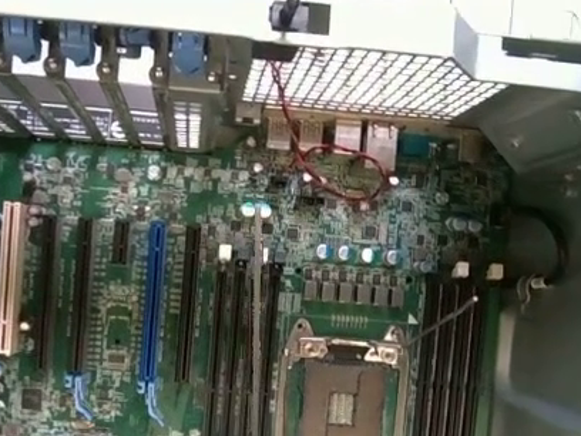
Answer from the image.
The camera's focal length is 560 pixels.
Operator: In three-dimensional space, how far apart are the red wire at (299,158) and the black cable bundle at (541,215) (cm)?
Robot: ~13.4 cm
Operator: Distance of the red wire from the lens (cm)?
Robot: ~32.5 cm
